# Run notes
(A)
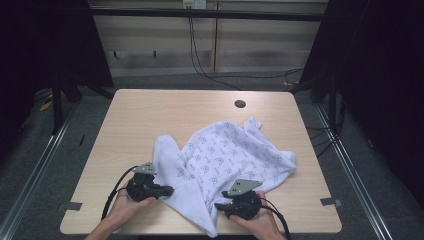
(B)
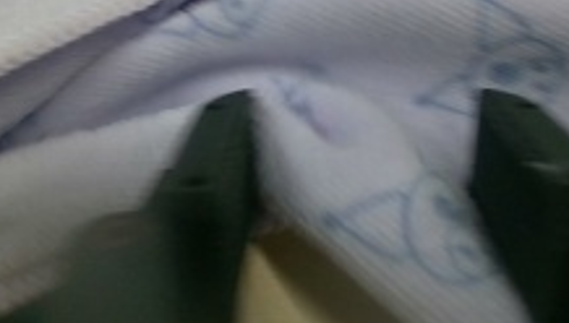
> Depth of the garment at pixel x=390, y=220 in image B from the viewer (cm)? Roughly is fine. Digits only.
9
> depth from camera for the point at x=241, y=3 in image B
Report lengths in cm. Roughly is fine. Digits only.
12
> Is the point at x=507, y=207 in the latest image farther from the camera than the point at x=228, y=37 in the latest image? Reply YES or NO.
NO.
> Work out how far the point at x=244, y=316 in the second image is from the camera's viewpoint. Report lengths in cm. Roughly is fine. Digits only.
10
